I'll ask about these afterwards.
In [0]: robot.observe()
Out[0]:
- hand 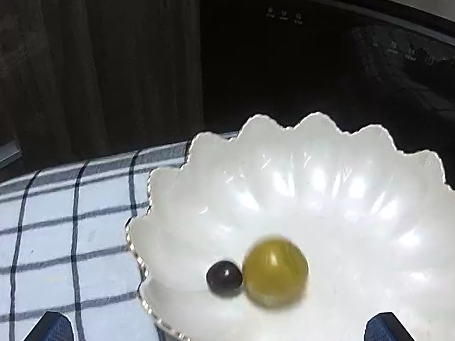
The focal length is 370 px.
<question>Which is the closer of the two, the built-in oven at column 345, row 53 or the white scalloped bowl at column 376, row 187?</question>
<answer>The white scalloped bowl.</answer>
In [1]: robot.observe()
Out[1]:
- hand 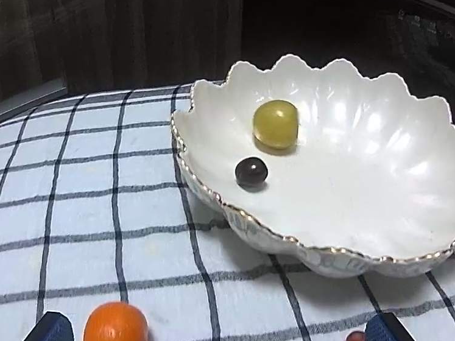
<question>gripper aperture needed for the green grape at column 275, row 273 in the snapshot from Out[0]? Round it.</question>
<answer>2 inches.</answer>
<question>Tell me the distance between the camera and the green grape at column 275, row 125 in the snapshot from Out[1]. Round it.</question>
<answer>13 inches.</answer>
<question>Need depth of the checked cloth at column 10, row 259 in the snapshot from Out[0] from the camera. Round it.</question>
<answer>13 inches.</answer>
